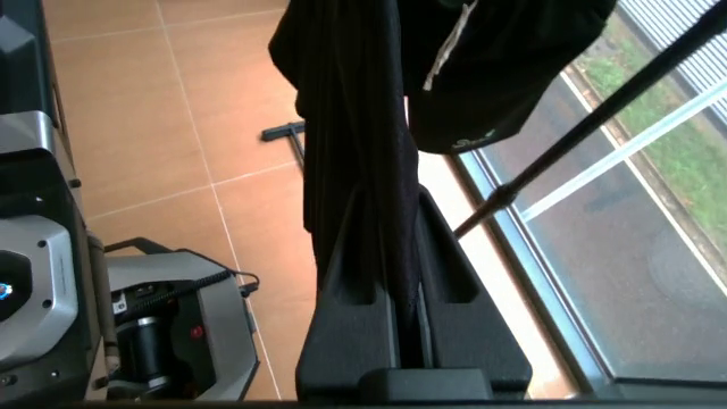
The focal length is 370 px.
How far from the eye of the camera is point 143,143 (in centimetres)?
127.4

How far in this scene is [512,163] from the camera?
4.668 ft

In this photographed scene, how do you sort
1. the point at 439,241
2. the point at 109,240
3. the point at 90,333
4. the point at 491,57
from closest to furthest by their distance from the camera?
1. the point at 439,241
2. the point at 90,333
3. the point at 491,57
4. the point at 109,240

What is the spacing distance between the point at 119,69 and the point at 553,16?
1.472 meters

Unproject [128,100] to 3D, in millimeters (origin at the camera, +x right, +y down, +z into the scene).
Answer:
(-825, -385, 1323)

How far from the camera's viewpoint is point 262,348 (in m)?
1.109

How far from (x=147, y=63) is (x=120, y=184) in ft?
1.687

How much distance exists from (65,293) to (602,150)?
1300mm

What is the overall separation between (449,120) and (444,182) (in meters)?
0.777

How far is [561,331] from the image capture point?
4.149 ft

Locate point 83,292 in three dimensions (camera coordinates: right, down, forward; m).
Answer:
(-0.276, 0.087, 0.369)

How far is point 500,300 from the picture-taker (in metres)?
1.323

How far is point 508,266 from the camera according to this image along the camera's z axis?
137.6cm

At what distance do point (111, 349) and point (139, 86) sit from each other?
3.989ft

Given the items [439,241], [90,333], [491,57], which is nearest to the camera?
[439,241]

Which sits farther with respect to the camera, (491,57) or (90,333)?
(491,57)

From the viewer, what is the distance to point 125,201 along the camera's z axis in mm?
1192

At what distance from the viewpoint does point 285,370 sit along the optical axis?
110.1cm

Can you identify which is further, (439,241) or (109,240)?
(109,240)

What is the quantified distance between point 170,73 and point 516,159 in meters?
1.367

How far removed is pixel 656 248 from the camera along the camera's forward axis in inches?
41.04

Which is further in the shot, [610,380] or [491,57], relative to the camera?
[610,380]

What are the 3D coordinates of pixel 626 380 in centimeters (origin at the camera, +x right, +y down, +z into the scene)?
(90.1, 57.8, 119.2)
